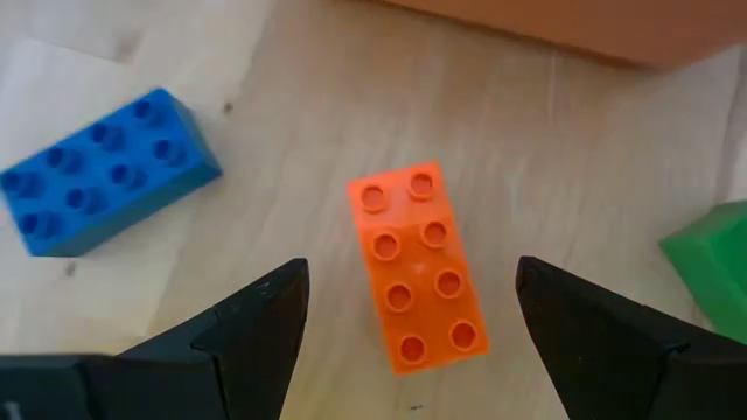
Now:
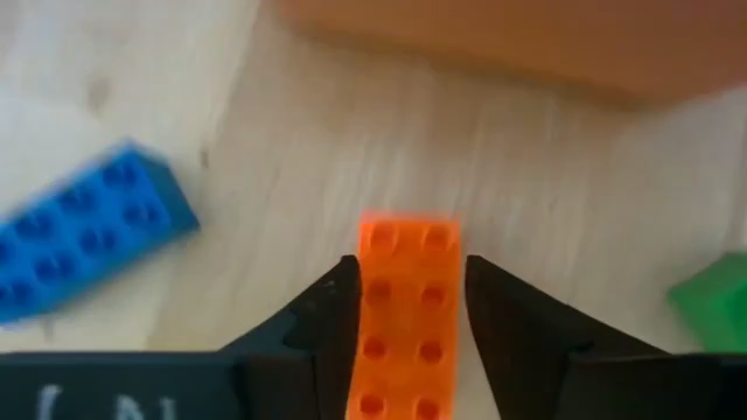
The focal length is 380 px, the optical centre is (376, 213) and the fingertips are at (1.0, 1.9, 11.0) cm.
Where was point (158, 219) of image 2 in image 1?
[184, 162]
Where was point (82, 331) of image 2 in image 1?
[103, 271]
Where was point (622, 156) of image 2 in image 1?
[620, 117]
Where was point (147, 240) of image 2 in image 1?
[174, 179]
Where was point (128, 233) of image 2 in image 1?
[155, 173]
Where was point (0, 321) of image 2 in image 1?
[29, 250]
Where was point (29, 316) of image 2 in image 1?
[54, 253]
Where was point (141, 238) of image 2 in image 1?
[169, 176]
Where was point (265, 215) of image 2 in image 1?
[285, 166]
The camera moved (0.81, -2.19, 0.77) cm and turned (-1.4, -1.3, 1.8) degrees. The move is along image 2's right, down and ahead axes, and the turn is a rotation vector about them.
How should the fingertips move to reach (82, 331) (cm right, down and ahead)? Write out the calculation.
Same point in image 1: (103, 271)
Lens distortion: small
With the camera's turn undone = (103, 271) rotated by (1.4, 1.3, -1.8) degrees = (119, 269)
Disparity in y = 269 - 331 = -62 px
Pixels from centre = 269 - 213 = 56 px
Depth = (focal length * move down - pixels from centre * move ahead) / disparity = (380 * (-2.19) - 56 * 0.77) / (-62) = (-832.2 - 43.12) / (-62) = -875.32 / (-62) = 14.1 cm
Right of the camera ~ -11.1 cm
Down from the camera ~ 4.5 cm
Offset = (right, down, depth) - fingertips = (-11.1, 4.5, 14.1) - (1.0, 1.9, 11.0) = (-12.1, 2.6, 3.1) cm
Would the fingertips close on that exact spot? no
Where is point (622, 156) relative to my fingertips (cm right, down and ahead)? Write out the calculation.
Same point in image 1: (620, 117)
Lens distortion: small
With the camera's turn undone = (620, 117) rotated by (1.4, 1.3, -1.8) degrees = (631, 98)
Disparity in y = 98 - 156 = -58 px
Pixels from centre = 98 - 213 = -115 px
Depth = (focal length * move down - pixels from centre * move ahead) / disparity = (380 * (-2.19) - (-115) * 0.77) / (-58) = (-832.2 - (-88.55)) / (-58) = -743.65 / (-58) = 12.8 cm
Right of the camera = (x - centre x) * depth / focal length = (622 - 376) * 12.8 / 380 = 8.3 cm
Down from the camera = (y - centre y) * depth / focal length = (156 - 213) * 12.8 / 380 = -1.9 cm
Offset = (right, down, depth) - fingertips = (8.3, -1.9, 12.8) - (1.0, 1.9, 11.0) = (7.3, -3.8, 1.8) cm
Would the fingertips close on that exact spot? no
